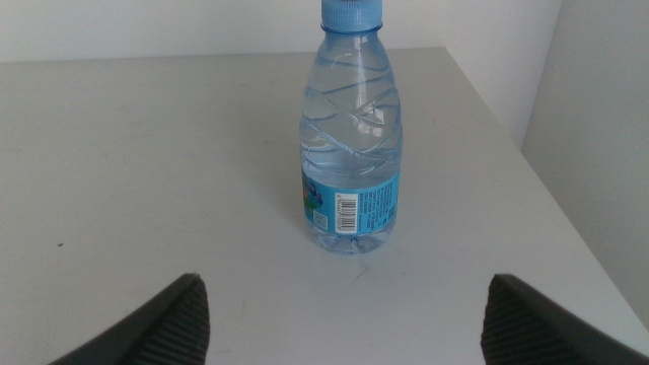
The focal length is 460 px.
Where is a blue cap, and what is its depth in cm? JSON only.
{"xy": [355, 20], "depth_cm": 23.0}
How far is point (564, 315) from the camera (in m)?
0.092
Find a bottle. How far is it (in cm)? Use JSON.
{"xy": [350, 122], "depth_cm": 25.7}
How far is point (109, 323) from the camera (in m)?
0.275
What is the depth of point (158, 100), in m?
0.506
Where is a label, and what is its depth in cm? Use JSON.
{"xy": [348, 212], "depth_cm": 28.7}
